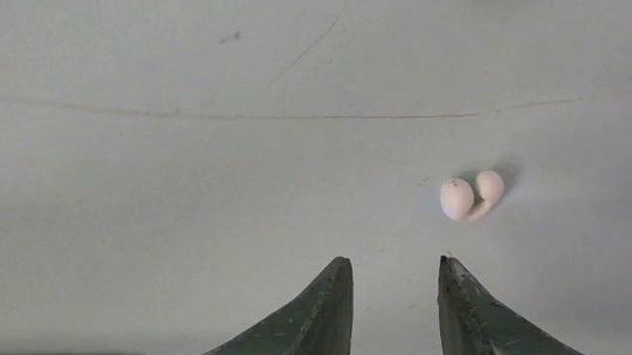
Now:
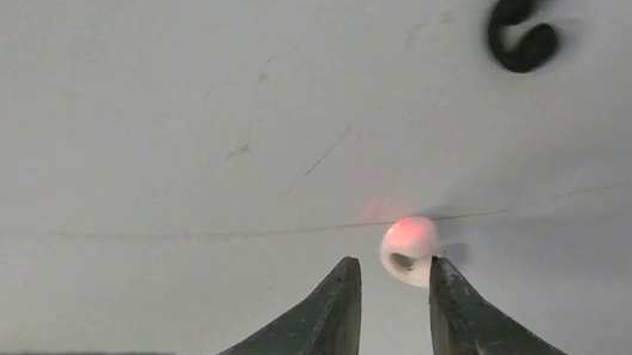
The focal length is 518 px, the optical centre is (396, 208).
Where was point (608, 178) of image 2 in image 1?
[566, 92]
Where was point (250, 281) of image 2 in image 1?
[235, 163]
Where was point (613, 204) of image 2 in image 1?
[569, 117]
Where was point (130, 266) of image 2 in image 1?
[125, 141]
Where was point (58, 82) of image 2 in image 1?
out of view
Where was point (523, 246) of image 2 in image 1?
[486, 150]
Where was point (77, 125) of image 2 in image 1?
[80, 0]
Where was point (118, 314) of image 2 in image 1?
[112, 186]
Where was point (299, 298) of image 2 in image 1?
[280, 183]
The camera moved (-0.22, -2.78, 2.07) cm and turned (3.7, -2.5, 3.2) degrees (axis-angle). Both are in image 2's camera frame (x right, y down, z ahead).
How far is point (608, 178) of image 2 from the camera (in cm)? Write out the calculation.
In image 1: (566, 92)
Lens distortion: small
Without the rotation = (566, 92) rotated by (-3.7, 2.5, -3.2) degrees = (583, 115)
Disparity in y = 115 - 178 = -63 px
Pixels from centre = 115 - 208 = -93 px
Depth = (focal length * move down - pixels from centre * move ahead) / disparity = (518 * (-2.78) - (-93) * 2.07) / (-63) = (-1440.04 - (-192.51)) / (-63) = -1247.53 / (-63) = 19.8 cm
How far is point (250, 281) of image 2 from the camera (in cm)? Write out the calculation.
In image 1: (235, 163)
Lens distortion: small
Without the rotation = (235, 163) rotated by (-3.7, 2.5, -3.2) degrees = (259, 205)
Disparity in y = 205 - 281 = -76 px
Pixels from centre = 205 - 208 = -3 px
Depth = (focal length * move down - pixels from centre * move ahead) / disparity = (518 * (-2.78) - (-3) * 2.07) / (-76) = (-1440.04 - (-6.21)) / (-76) = -1433.83 / (-76) = 18.9 cm
